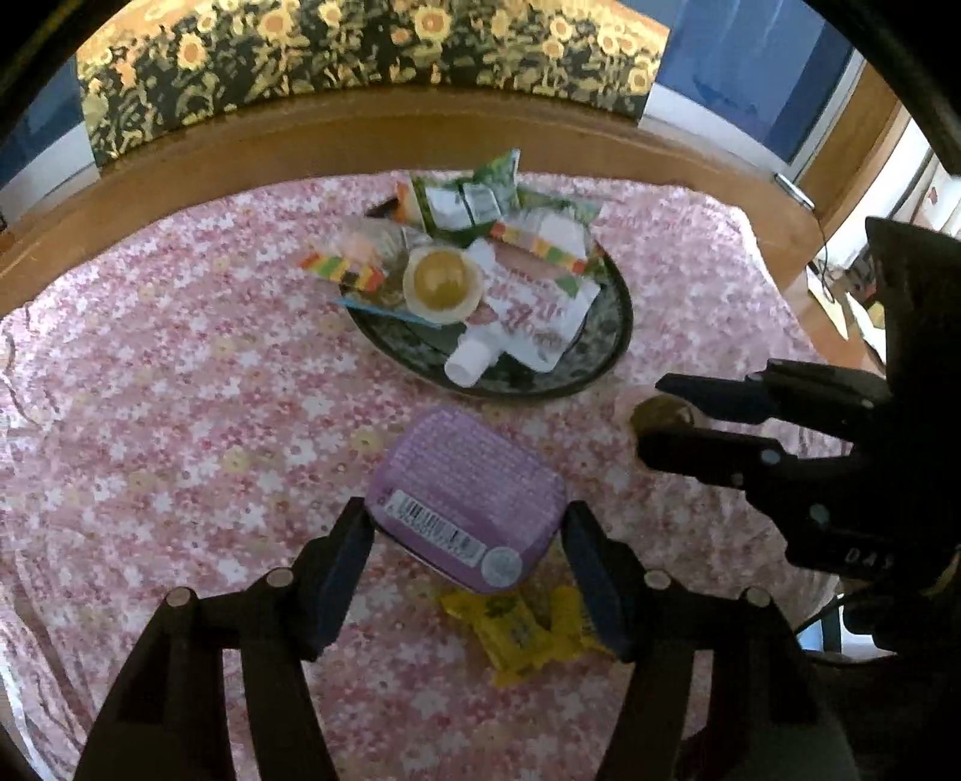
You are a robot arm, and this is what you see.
Would the pink floral cloth at pixel (195, 413) sit on the left once the photo is rotated through 180 degrees?
no
If the pink floral cloth at pixel (195, 413) were pushed sideways toward the image's nearest edge, would it go left or right?
left
